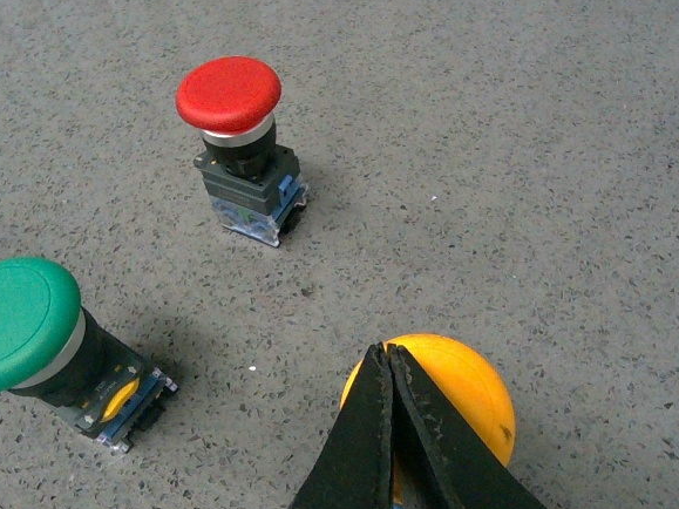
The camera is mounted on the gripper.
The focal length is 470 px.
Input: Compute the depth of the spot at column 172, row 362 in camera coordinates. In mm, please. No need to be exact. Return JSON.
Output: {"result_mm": 195}
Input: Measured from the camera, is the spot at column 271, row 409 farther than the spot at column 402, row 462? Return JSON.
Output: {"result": true}
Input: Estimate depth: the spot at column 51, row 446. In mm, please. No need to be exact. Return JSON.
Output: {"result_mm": 179}
